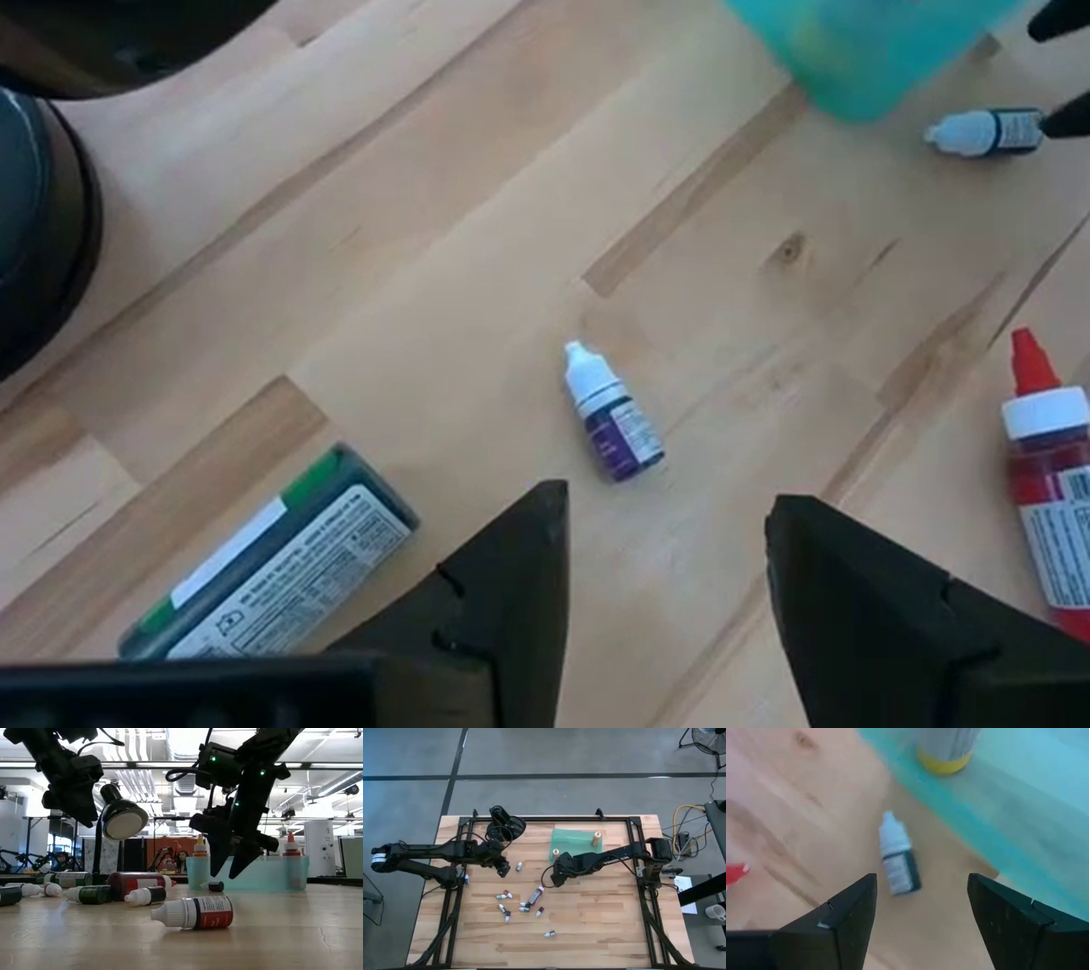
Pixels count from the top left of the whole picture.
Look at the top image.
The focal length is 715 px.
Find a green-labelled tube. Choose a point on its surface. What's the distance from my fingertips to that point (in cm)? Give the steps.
Where the fingertips would meet: at (678, 522), depth ≈ 11.0 cm
Green-labelled tube: at (264, 565), depth ≈ 18.4 cm
Forward = object depth - fingertip depth = 18.4 - 11.0 = 7.4 cm
Right of the fingertips ≈ -10.0 cm
Down from the fingertips ≈ 2.5 cm
Total distance = sqrt(forward^2 + right^2 + down^2) = sqrt(7.4^2 + (-10.0)^2 + 2.5^2) = 12.7 cm
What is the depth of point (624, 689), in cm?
22.5
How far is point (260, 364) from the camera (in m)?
0.228
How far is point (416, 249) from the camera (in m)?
0.245
